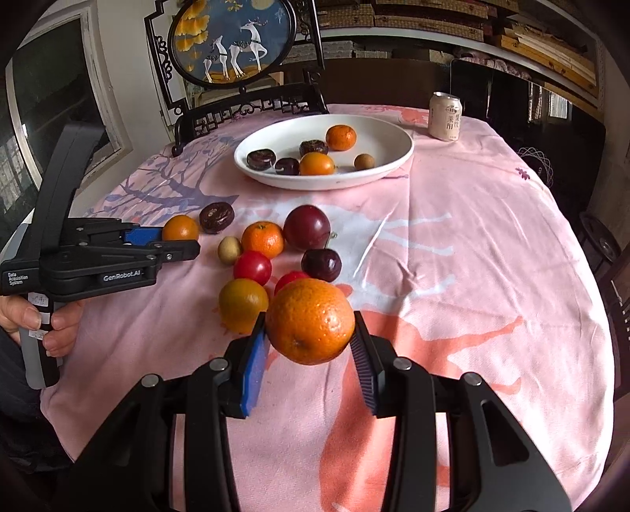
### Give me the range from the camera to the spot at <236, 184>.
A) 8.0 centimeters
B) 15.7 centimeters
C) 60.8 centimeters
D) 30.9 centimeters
D)

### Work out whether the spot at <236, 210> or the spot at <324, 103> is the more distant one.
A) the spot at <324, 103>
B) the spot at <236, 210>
A)

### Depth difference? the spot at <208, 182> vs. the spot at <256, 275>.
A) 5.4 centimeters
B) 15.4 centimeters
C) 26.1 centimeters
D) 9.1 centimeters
B)

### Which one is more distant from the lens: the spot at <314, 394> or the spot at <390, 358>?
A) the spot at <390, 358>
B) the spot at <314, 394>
B)

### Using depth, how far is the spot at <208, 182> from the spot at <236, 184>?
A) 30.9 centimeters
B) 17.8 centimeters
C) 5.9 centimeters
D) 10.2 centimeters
C)

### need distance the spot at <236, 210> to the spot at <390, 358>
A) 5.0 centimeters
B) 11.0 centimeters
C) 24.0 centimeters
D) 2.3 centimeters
C)

